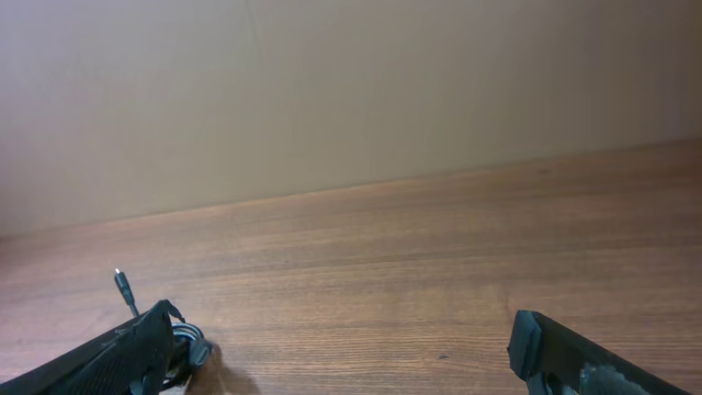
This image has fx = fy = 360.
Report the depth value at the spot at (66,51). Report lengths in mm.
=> 606 mm
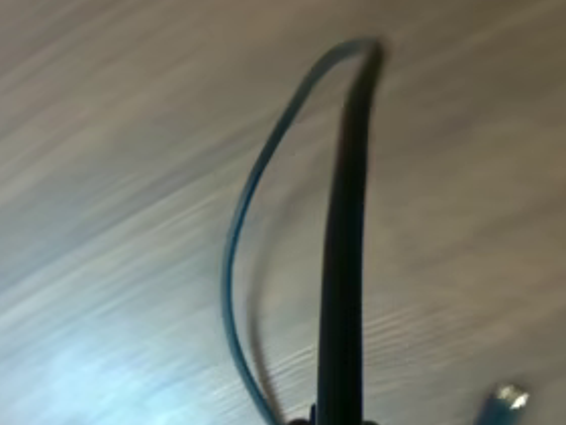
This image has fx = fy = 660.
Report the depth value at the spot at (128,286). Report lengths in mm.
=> 394 mm
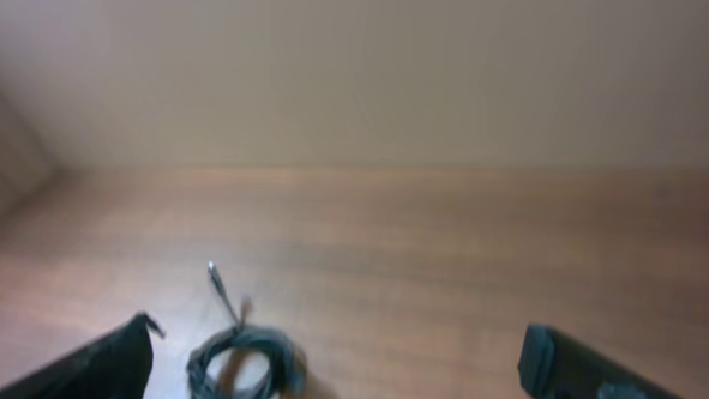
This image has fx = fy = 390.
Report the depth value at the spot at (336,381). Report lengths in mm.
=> 415 mm
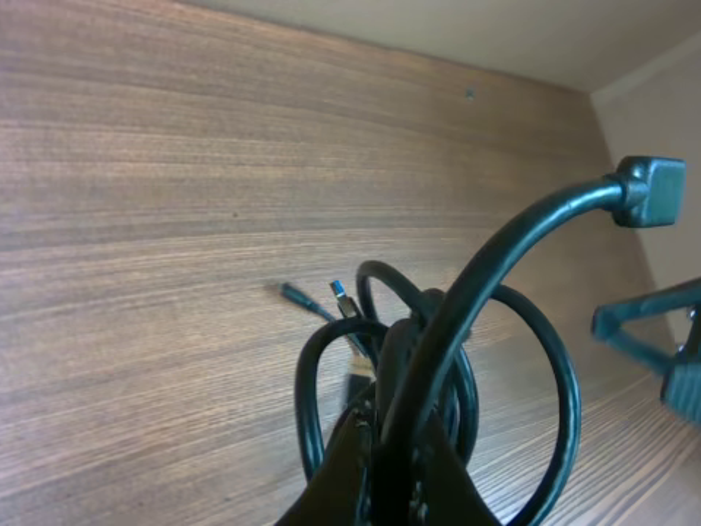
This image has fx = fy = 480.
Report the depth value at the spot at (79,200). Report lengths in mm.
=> 370 mm
